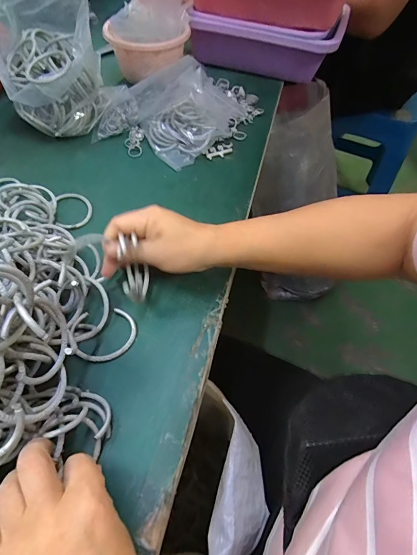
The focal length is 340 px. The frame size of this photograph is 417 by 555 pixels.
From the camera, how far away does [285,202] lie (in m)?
1.002

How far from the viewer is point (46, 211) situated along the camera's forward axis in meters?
0.417

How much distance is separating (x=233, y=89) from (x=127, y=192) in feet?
1.021

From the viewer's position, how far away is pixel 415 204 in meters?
0.303

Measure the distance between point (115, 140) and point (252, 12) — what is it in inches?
13.79

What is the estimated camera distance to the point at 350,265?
33.1cm

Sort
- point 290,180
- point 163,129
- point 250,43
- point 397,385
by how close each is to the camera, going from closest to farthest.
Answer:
point 397,385, point 163,129, point 250,43, point 290,180

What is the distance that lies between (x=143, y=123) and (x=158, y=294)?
316mm

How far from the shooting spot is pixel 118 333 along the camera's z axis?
35.4cm

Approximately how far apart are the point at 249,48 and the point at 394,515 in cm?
70.8

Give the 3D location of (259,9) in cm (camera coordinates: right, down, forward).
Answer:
(9.1, -47.6, 59.3)

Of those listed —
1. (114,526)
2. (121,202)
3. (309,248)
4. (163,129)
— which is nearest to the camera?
(114,526)

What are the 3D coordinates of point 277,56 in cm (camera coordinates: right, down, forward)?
(12.9, -41.3, 62.7)

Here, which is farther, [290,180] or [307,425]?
[290,180]

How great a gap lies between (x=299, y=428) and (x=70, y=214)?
14.65 inches

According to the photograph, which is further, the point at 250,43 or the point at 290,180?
the point at 290,180

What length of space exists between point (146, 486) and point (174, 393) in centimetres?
7.6

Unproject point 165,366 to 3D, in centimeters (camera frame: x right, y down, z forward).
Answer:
(-4.2, 8.6, 33.6)

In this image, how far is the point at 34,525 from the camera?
203 mm

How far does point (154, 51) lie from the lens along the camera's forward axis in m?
0.571

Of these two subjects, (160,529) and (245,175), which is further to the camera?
(245,175)

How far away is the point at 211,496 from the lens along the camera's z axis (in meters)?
0.564

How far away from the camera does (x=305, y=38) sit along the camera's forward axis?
0.566m
